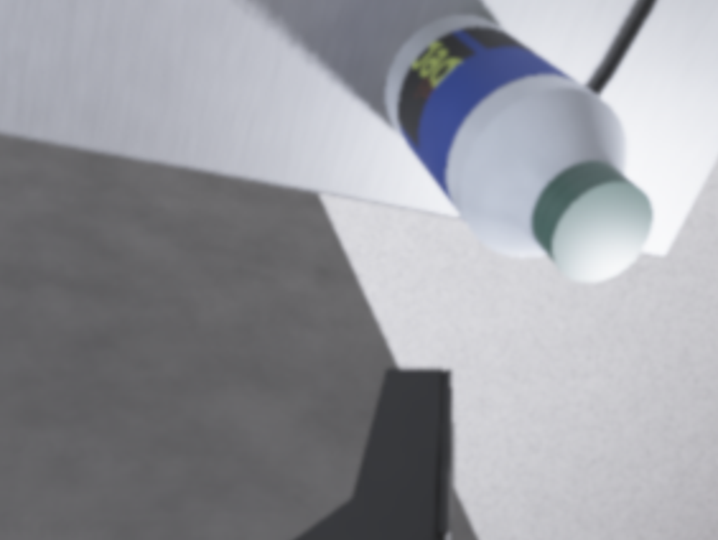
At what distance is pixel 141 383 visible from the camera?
54.0 cm

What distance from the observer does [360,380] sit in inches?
24.19

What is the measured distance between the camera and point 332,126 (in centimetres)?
28.0

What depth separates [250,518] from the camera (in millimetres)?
464

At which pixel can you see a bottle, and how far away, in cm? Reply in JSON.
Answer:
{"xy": [518, 149], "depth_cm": 20.1}

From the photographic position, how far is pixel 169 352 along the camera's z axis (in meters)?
0.577
